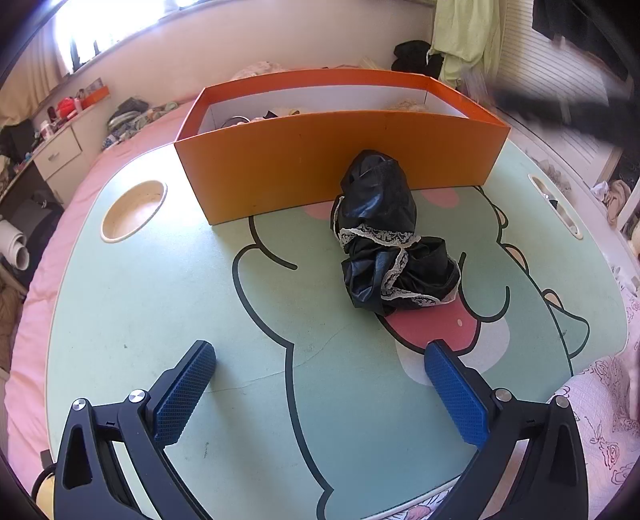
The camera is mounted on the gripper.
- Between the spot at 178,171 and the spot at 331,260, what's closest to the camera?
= spot at 331,260
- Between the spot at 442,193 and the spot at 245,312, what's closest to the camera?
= spot at 245,312
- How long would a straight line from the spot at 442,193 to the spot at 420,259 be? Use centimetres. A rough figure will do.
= 10
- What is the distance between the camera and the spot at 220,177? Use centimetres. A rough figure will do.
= 12
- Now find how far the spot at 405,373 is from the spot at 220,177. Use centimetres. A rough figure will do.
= 14
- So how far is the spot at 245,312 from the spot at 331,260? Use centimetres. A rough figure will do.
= 6
